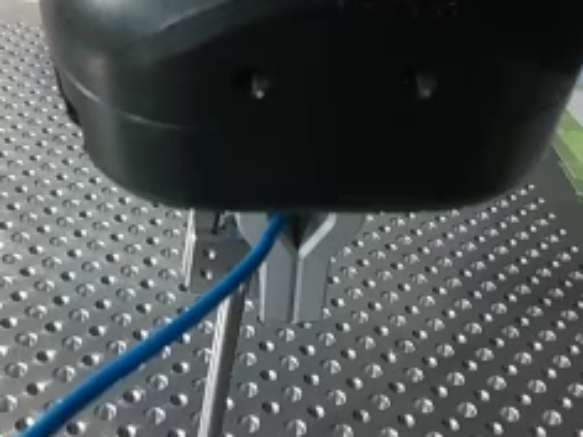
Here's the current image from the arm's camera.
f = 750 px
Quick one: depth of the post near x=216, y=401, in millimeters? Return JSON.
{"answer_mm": 241}
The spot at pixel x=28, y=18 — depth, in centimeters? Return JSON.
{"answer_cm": 68.1}
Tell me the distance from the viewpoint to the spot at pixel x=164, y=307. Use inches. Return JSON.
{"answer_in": 14.3}
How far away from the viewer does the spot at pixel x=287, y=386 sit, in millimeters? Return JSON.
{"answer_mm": 333}
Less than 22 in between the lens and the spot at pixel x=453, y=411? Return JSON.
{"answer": true}
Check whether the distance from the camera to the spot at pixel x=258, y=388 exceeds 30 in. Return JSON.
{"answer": false}
